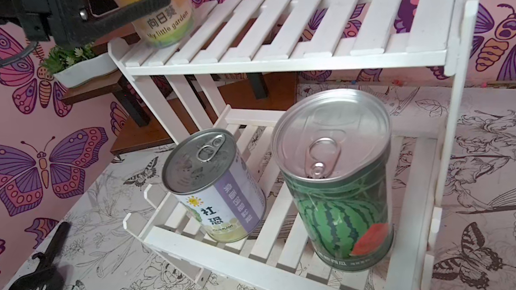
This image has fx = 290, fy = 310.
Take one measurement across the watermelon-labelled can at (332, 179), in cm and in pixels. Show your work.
Actual span ≈ 13.1 cm
Opposite edges: (330, 90), (334, 267)
Span in pixels = √((334 − 330)² + (267 − 90)²) = 177 px
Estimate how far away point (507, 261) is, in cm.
33.3
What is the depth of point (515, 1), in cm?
42.3
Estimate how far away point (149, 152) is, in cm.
69.3
